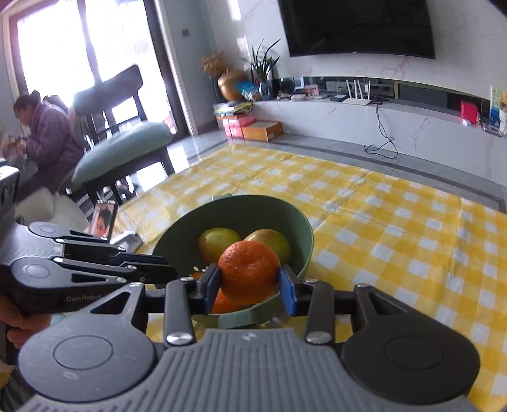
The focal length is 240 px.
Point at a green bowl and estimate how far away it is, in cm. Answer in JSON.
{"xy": [247, 213], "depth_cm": 35.4}
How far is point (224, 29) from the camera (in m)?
2.10
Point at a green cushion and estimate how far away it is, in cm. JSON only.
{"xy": [145, 138], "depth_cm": 88.0}
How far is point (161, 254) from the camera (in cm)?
29.8
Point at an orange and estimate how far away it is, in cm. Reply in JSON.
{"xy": [249, 265], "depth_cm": 13.8}
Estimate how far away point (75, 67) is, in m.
1.59
